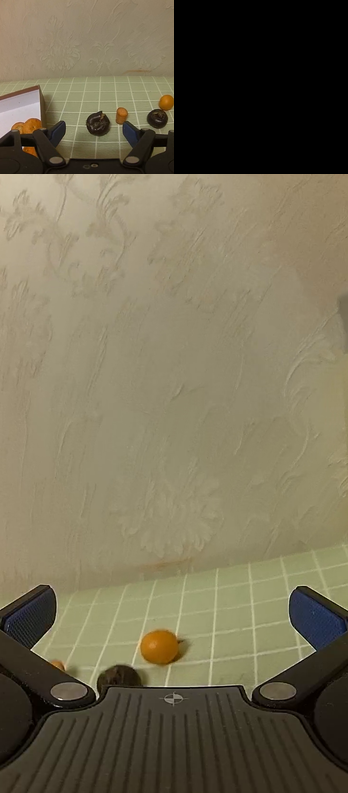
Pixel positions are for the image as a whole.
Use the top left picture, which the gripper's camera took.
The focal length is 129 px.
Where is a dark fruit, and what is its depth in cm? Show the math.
Pixel: (98, 125)
Edge pixels: (86, 128), (109, 120)
Size in pixels = sqrt((109 - 86)^2 + (128 - 120)^2) = 24 px
Real size ≈ 3.9 cm
Depth = focal length * real size / size in pixels = 129 * 3.9 / 24 = 21.0 cm
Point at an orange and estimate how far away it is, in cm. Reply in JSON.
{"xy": [166, 102], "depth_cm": 22.6}
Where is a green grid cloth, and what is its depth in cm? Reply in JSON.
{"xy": [132, 89], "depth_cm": 30.1}
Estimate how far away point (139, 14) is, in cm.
27.3
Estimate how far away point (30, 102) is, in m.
0.272
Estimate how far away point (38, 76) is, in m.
0.396
